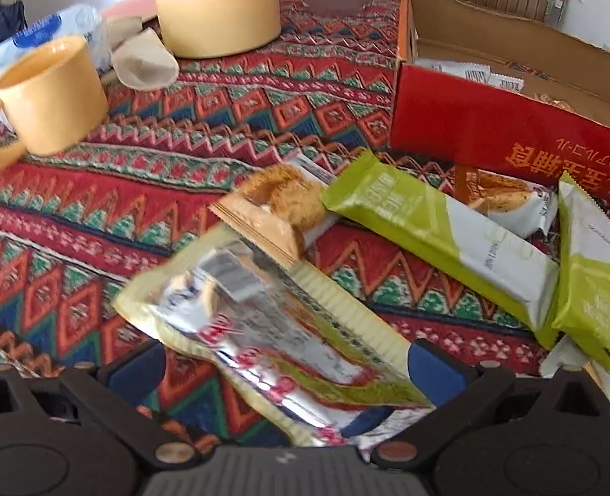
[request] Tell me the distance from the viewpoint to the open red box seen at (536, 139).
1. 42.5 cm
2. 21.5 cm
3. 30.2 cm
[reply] 2.
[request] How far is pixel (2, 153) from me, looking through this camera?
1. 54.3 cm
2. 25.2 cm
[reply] 2.
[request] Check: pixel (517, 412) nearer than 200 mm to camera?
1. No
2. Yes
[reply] 2.
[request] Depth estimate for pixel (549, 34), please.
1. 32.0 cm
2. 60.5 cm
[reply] 1.
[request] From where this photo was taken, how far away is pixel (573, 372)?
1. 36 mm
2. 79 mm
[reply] 2.
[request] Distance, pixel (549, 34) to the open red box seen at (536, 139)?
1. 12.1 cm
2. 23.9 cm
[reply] 2.
